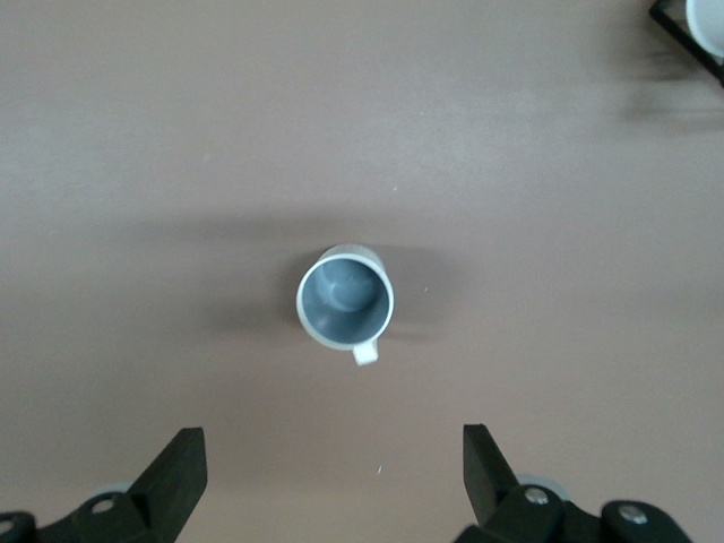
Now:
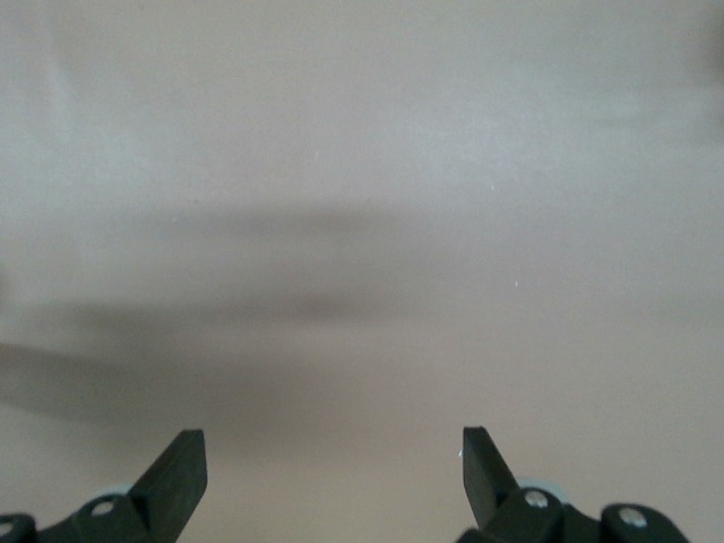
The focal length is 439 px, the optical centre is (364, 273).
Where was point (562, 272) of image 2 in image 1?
[472, 274]
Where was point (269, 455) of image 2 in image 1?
hidden
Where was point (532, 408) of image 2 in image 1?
[450, 418]
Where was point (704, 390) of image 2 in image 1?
[618, 390]
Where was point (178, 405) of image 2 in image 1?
[73, 433]
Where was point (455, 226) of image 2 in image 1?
[359, 230]
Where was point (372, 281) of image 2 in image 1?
[276, 290]
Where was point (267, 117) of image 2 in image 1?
[152, 117]
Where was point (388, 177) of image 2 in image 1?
[286, 179]
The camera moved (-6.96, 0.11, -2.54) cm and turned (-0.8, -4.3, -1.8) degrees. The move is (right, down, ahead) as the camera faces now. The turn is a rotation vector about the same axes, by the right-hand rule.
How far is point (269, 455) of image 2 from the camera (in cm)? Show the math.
In image 1: hidden, so can't triangulate
Depth by eye ≈ 57.2 cm
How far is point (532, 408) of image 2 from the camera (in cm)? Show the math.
In image 1: (450, 418)
Lens distortion: small
Without the rotation = (450, 418) rotated by (0.8, 4.3, 1.8) degrees = (480, 417)
Shift in x = 480 - 532 = -52 px
Pixels from centre = 480 - 364 = 116 px
Depth = (focal length × move right - pixels from centre × move ahead) / shift = (439 × (-6.96) - 116 × (-2.54)) / (-52) = (-3055.44 - (-294.64)) / (-52) = -2760.8 / (-52) = 53.1 cm
